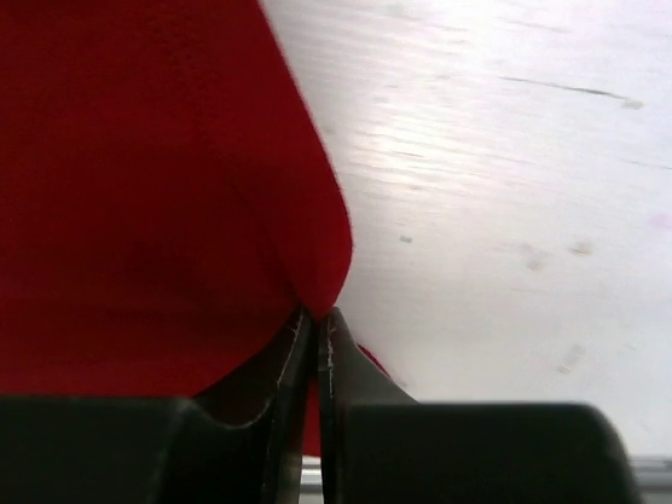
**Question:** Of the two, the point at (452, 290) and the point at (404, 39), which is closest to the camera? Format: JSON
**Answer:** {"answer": "point at (404, 39)"}

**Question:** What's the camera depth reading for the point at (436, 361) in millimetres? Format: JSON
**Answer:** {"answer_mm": 180}

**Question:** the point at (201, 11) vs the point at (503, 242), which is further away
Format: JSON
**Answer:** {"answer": "point at (503, 242)"}

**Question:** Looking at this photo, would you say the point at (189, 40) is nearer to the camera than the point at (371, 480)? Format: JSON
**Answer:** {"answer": false}

